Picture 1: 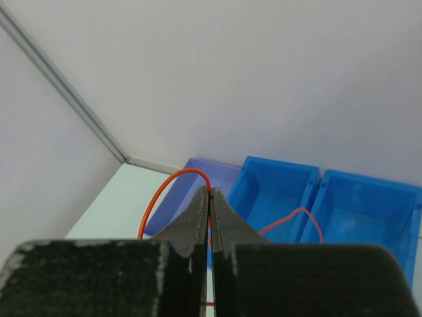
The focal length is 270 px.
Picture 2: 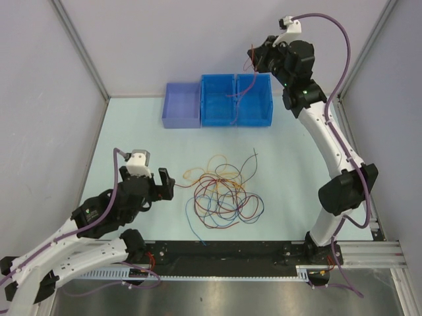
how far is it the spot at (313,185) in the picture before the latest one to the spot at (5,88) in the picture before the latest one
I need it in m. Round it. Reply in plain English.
The estimated distance from the spot at (5,88) in the picture before the latest one to the spot at (313,185) in the picture before the latest one is 0.72 m.
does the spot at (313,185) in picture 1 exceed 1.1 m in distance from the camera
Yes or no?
No.
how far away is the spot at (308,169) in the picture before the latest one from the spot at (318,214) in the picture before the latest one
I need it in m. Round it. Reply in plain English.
The actual distance between the spot at (318,214) in the picture before the latest one and the spot at (308,169) in the picture before the latest one is close to 0.09 m.
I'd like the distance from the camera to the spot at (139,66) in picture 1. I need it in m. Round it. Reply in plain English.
Judging by eye, the spot at (139,66) in picture 1 is 0.53 m from the camera.
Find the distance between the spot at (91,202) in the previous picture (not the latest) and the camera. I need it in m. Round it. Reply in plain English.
From where the picture was taken, the spot at (91,202) in the previous picture (not the latest) is about 0.88 m away.
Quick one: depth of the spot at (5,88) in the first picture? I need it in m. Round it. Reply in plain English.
The distance from the camera to the spot at (5,88) in the first picture is 0.64 m.
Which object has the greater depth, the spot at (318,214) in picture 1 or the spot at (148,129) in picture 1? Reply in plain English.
Ranking the spot at (318,214) in picture 1 and the spot at (148,129) in picture 1 by depth, the farther comes out as the spot at (148,129) in picture 1.
